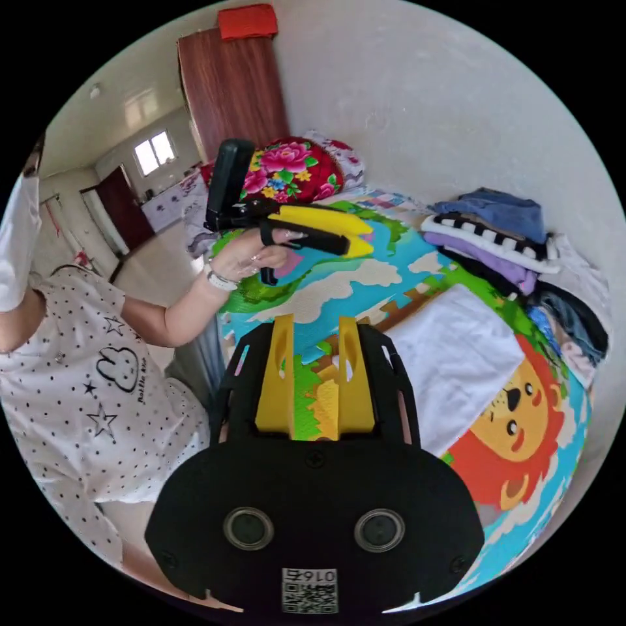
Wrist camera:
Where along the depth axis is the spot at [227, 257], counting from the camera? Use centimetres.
21.3 cm
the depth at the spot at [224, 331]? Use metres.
0.349 m
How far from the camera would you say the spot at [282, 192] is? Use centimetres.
61.2 cm
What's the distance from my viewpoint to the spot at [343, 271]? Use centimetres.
39.2 cm
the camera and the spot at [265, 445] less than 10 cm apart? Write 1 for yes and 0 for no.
1
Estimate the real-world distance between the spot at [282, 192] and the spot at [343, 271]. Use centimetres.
48.7 cm
